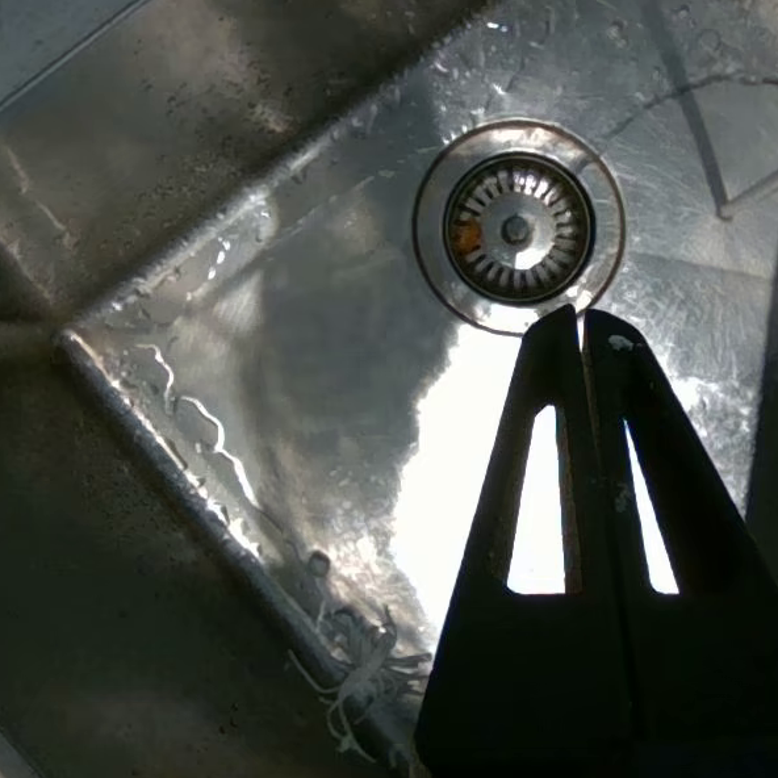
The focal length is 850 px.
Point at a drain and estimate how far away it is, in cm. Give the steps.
Pixel: (521, 208)
Endpoints: (419, 261), (615, 185)
Apparent size = √((615 − 419)² + (261 − 185)²) = 210 px
Physical size ≈ 11.4 cm
Depth = focal length × physical size ÷ apparent size = 850 × 11.4 ÷ 210 = 46.1 cm
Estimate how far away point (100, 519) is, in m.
0.395
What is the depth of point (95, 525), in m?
0.391
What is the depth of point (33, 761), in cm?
27.4
